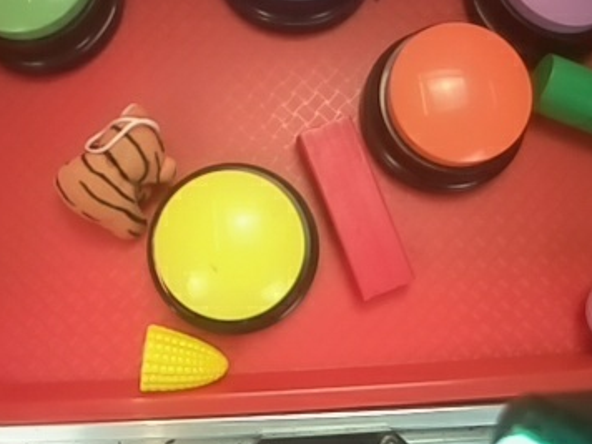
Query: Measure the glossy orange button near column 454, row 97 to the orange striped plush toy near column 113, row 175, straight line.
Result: Roughly 166 millimeters
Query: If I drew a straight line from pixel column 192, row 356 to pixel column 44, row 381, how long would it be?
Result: Roughly 84 millimeters
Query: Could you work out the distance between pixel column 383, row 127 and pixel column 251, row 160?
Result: Roughly 70 millimeters
